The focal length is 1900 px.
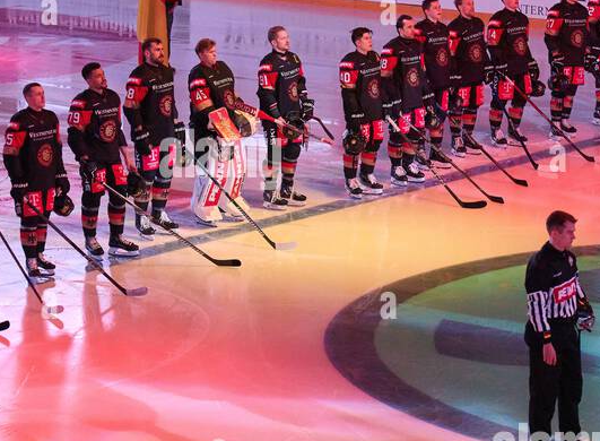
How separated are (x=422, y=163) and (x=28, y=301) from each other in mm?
5883

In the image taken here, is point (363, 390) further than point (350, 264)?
No

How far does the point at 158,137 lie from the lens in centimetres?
1683

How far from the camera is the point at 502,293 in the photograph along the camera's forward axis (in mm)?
15514

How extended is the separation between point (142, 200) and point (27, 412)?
443cm

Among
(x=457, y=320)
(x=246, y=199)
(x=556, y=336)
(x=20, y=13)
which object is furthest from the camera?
(x=20, y=13)

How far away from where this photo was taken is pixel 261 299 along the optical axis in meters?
15.2

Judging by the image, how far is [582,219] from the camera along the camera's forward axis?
1766 cm

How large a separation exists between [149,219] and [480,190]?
349cm

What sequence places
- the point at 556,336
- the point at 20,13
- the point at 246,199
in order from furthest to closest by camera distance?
1. the point at 20,13
2. the point at 246,199
3. the point at 556,336

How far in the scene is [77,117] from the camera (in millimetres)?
15660

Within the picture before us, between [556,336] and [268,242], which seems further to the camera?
[268,242]

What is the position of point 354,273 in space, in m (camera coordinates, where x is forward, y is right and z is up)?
(16.00, 0.45, -0.44)

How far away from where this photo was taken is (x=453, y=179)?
63.6ft

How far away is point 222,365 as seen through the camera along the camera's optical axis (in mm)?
13532

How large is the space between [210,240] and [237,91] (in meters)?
6.58

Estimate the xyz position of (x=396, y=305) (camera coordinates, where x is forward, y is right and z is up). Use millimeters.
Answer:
(15095, 758, -675)

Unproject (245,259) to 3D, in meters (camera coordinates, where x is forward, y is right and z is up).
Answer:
(16.37, -0.47, -0.34)

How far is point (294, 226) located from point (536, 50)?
977 cm

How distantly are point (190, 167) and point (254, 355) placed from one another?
458 centimetres

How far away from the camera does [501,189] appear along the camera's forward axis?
19.0 m

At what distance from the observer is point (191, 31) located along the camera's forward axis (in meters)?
27.6

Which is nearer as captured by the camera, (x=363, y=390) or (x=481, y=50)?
(x=363, y=390)
